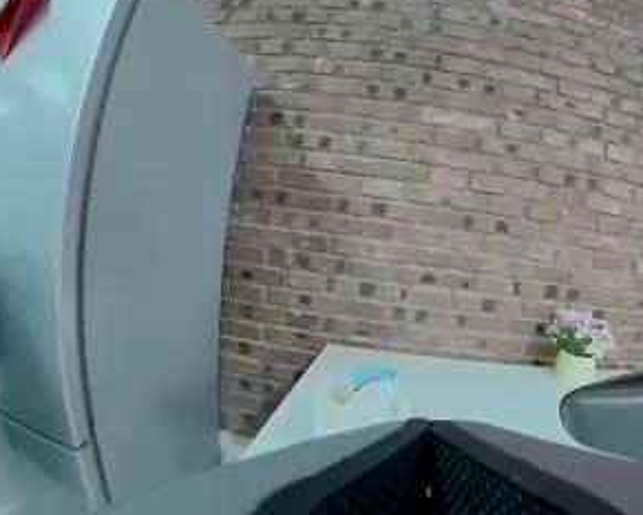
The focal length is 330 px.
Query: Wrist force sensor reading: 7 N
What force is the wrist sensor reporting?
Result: The wrist sensor is reporting a force of 7 N.
Query: How far do you reckon the spot at x=354, y=392 is from pixel x=392, y=27 (metres)? Digits only.
Result: 0.991
Query: What's the distance to pixel x=122, y=303 from the camera position (metres)? Digits only.
Result: 0.593
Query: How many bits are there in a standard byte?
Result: Eight bits
Query: Along the viewing direction, how far away is the spot at x=354, y=392 (metres)? Digits only.
Result: 0.429
Query: If I'm looking through this camera, how far away is pixel x=491, y=306 (metres)? Digits only.
Result: 0.851
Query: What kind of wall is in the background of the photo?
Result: The wall in the background is made of brick, or has a brick pattern.
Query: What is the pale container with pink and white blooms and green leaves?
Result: It is a small pot of flowers.
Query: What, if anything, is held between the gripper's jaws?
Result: Nothing visible
